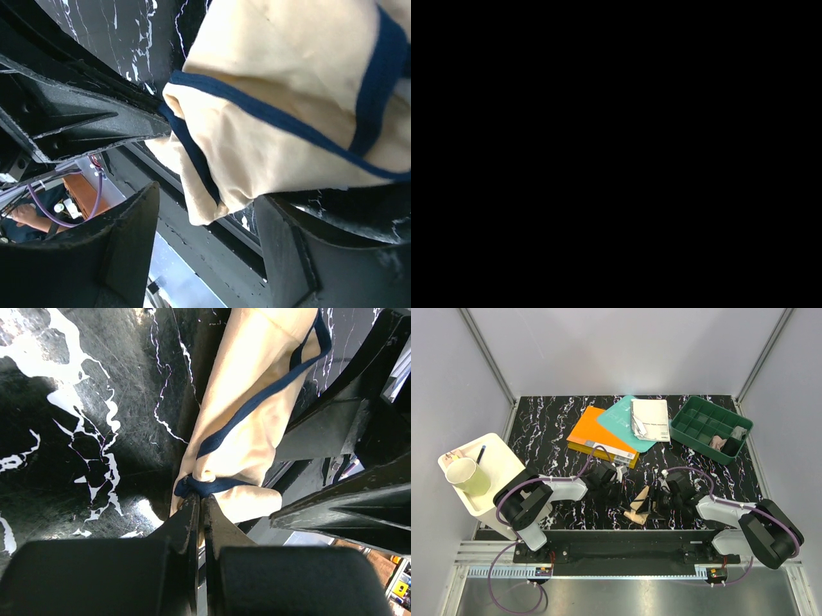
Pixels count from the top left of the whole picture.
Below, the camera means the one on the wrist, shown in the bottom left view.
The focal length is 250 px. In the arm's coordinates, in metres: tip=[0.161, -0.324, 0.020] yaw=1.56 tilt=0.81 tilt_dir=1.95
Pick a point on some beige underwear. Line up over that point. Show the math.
Beige underwear: pixel (244, 430)
Spot straight below the gripper: (189, 487)
Offset right in the image ≈ 0.029 m
Offset up in the image ≈ 0.035 m
Image right, in the arm's axes = (cos(yaw), sin(yaw)) = (cos(1.56), sin(1.56)) = (0.011, 1.000)
Image up, in the arm's axes = (-sin(yaw), cos(yaw)) = (-1.000, 0.011)
Move = offset right × image right + offset up × image up = 0.029 × (0.011, 1.000) + 0.035 × (-1.000, 0.011) = (-0.035, 0.029) m
New position = tip + move = (0.161, -0.324) + (-0.035, 0.029) = (0.126, -0.295) m
Length of the move = √((-0.035)² + 0.029²) = 0.045 m
Lined up already (within 0.02 m)? 0.045 ≥ 0.02, so no
